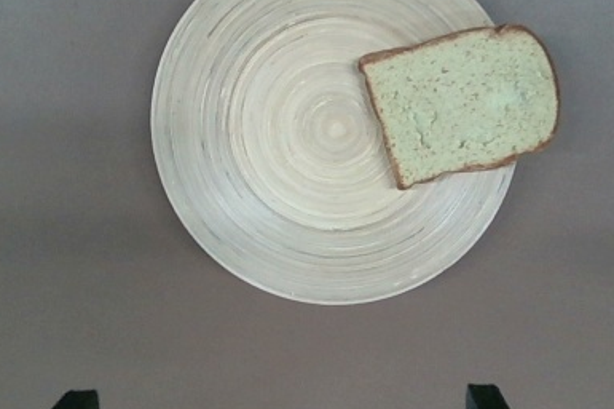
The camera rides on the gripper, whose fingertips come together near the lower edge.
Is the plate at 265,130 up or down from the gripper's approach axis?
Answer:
The gripper should go up.
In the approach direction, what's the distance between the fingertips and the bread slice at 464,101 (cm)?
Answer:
About 32.9 centimeters.
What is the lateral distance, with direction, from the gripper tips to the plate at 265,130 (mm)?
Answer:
Close to 42 millimeters to the left.
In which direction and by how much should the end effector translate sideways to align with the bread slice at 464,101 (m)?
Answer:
Should be 0.119 meters to the right.
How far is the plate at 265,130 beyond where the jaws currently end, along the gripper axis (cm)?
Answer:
Roughly 37.5 centimeters ahead of the tips.
